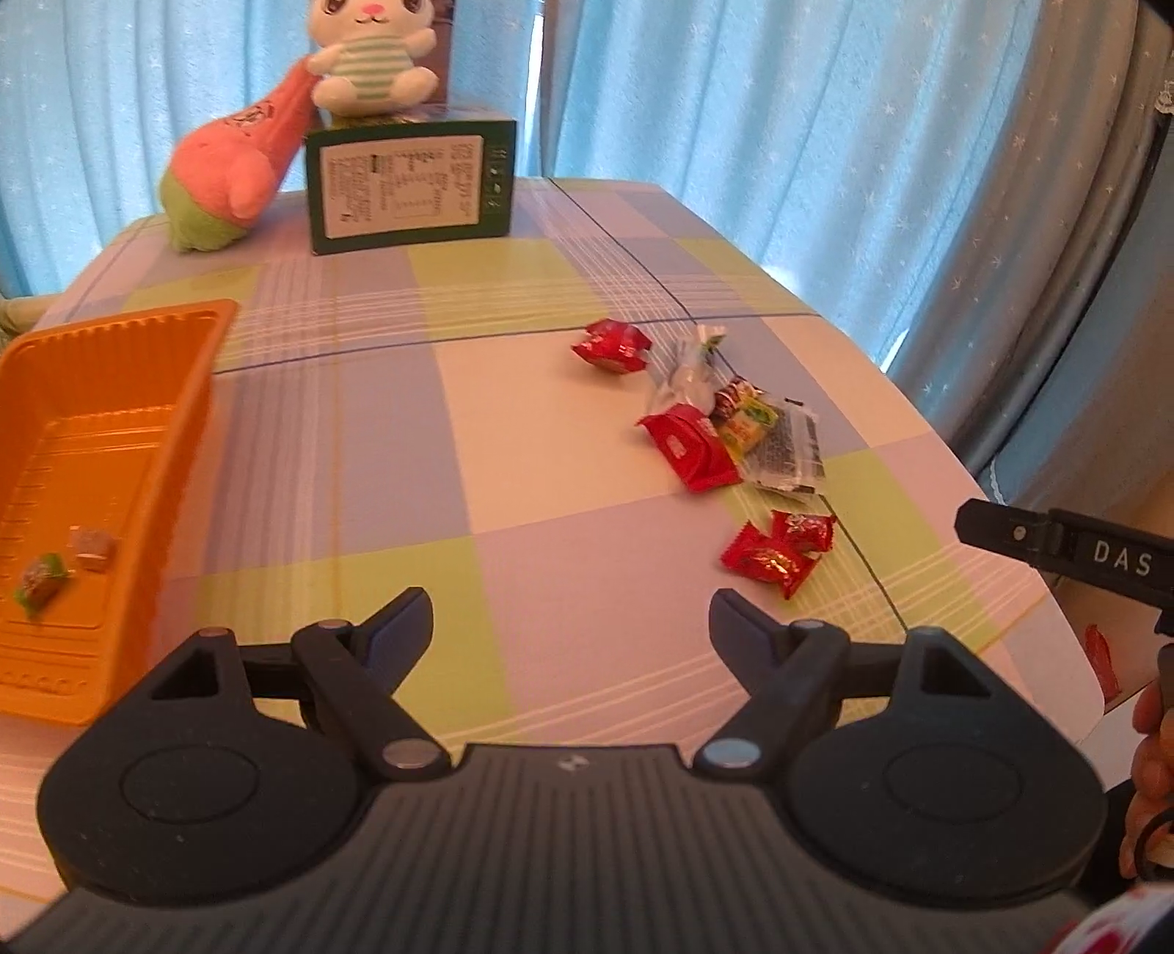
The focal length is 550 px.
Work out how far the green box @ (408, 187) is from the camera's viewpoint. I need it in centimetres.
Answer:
45.8 cm.
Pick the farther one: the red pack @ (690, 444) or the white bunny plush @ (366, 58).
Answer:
The white bunny plush sits farther back.
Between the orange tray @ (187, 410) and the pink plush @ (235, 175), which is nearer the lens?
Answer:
The orange tray, by the look of it.
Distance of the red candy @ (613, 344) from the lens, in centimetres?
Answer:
I'd estimate 36.8 cm.
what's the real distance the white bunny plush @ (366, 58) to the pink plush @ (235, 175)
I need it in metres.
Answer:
~0.172 m
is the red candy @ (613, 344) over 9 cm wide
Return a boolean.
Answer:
false
